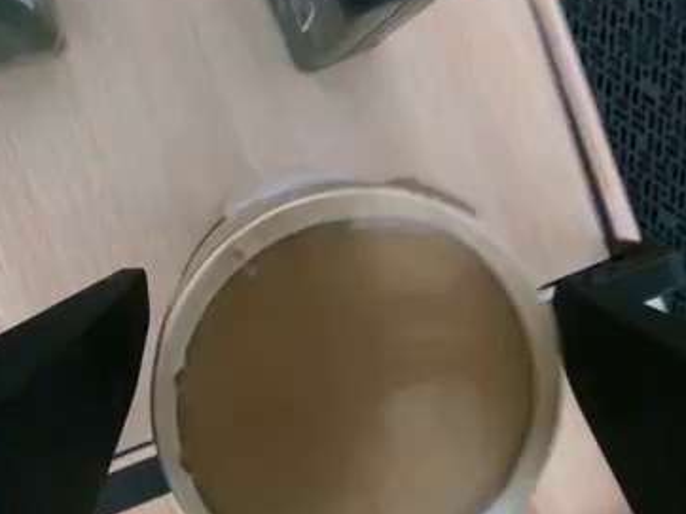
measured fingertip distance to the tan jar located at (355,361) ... 0.022 meters
